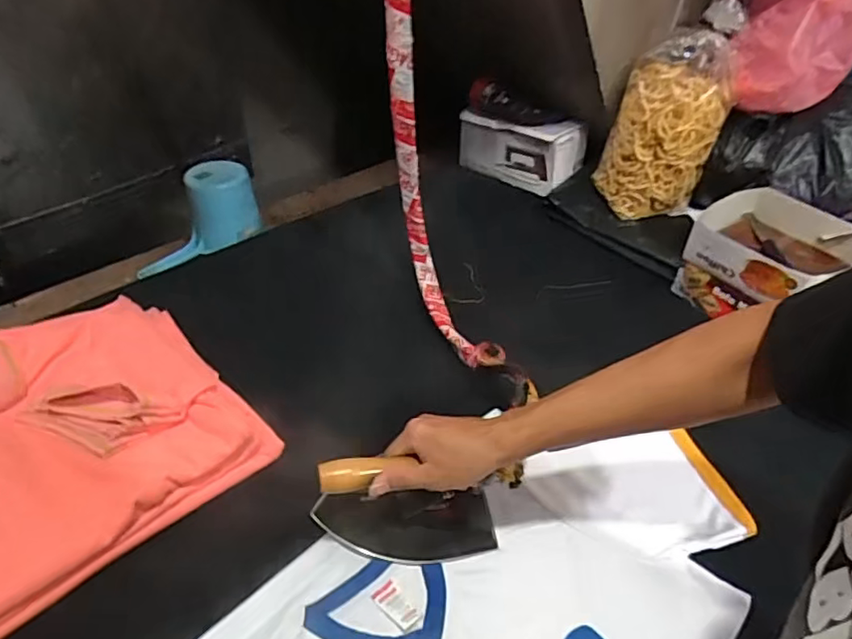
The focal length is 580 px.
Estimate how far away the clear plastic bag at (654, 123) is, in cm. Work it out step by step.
Edges: (704, 28), (631, 221)
Real span ~ 37.2 cm
Span in the image = sqrt((704 - 631)**2 + (221 - 28)**2) = 206 px
Distance = focal length * real span / span in the image = 580 * 37.2 / 206 = 104.7 cm
